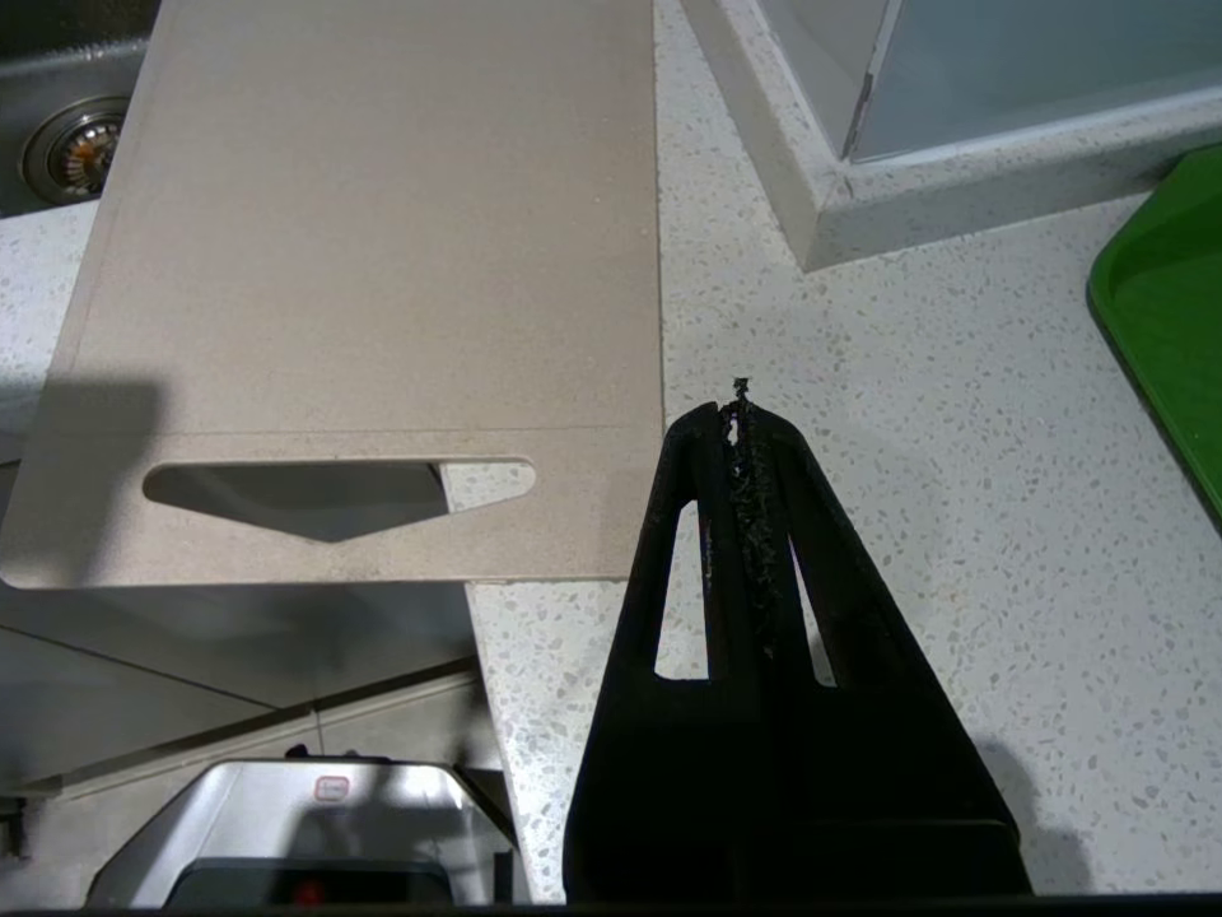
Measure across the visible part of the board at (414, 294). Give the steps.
True span ≈ 25.1 cm
Edge pixels: (74, 294), (658, 294)
Span in pixels = 658 − 74 = 584 px
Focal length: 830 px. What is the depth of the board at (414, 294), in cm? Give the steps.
Distance from the camera = focal length × true span / span in pixels = 830 × 25.1 / 584 = 35.7 cm
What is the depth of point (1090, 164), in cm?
35.1
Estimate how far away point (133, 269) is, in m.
0.36
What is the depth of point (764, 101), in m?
0.34
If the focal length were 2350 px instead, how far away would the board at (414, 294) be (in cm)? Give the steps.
Distance from the camera = focal length × true span / span in pixels = 2350 × 25.1 / 584 = 101.0 cm
